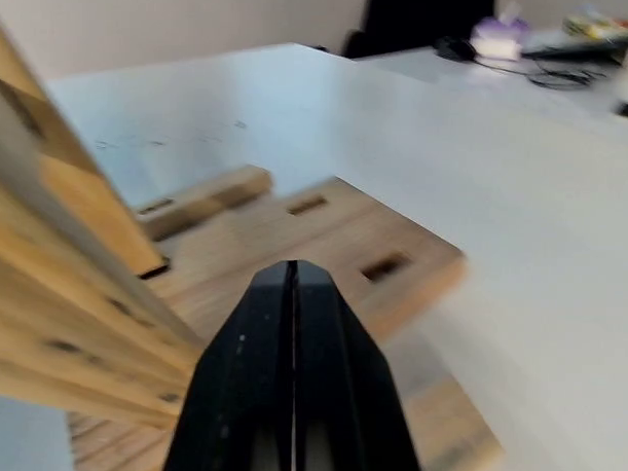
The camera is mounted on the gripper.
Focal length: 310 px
The spot at pixel 480,332 sits 19 centimeters from the camera.
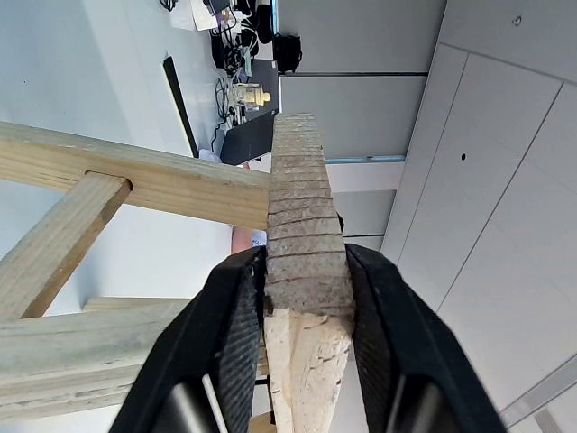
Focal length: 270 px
The spot at pixel 313,348 sits 9 centimeters from the camera.
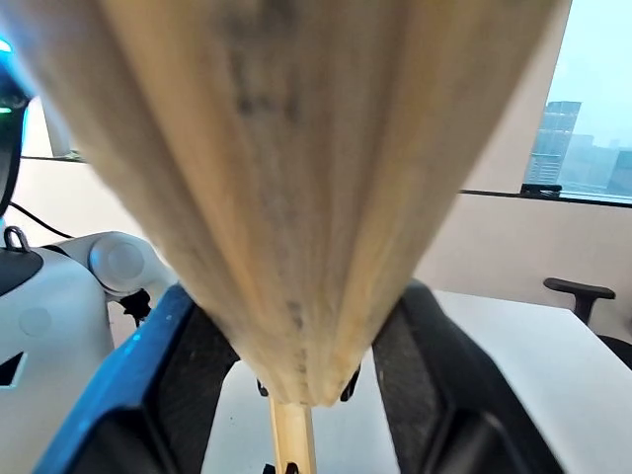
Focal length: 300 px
The spot at pixel 618,380 sits 57 centimeters from the camera.
